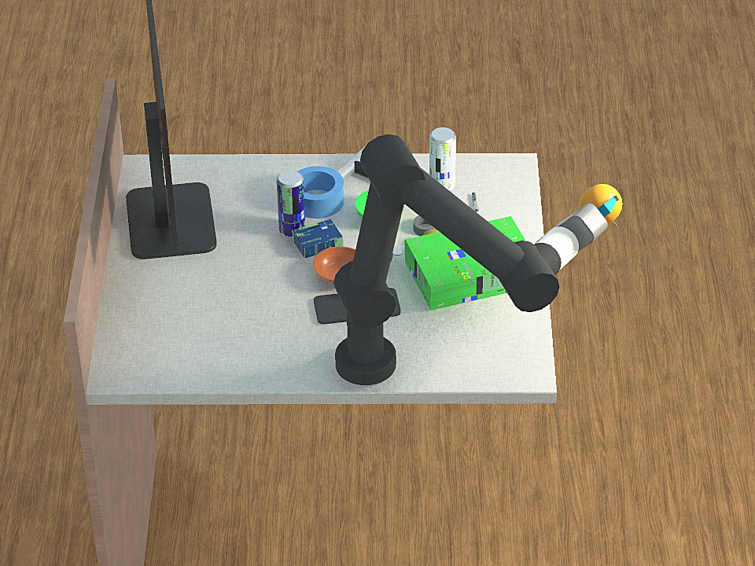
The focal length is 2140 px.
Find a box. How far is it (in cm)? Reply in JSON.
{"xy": [317, 237], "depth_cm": 421.9}
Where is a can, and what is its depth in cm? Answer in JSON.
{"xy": [443, 156], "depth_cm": 430.0}
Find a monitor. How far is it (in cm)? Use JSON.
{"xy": [153, 198], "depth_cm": 422.5}
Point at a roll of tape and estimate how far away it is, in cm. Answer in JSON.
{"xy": [325, 183], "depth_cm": 436.3}
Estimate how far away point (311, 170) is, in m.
4.350
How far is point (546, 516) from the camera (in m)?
4.916
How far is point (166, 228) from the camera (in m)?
4.274
